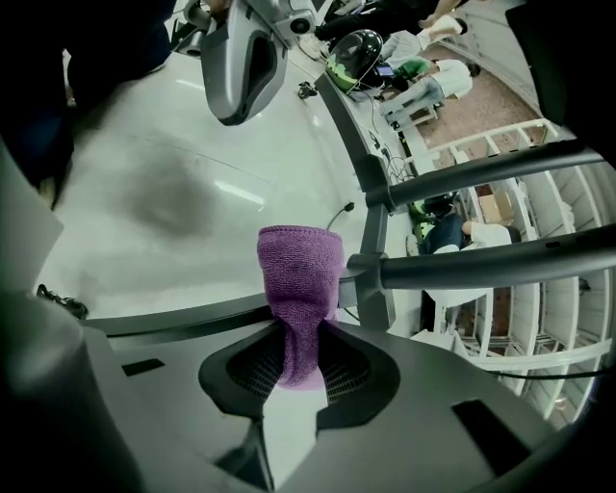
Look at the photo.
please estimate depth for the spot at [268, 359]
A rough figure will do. 7 centimetres
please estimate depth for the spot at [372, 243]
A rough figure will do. 26 centimetres
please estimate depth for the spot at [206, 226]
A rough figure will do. 19 centimetres
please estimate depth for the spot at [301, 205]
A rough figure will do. 31 centimetres
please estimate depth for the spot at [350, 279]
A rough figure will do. 16 centimetres
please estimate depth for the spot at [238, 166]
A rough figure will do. 23 centimetres
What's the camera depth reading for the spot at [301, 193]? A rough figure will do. 31 centimetres
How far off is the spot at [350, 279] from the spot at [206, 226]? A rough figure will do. 21 centimetres
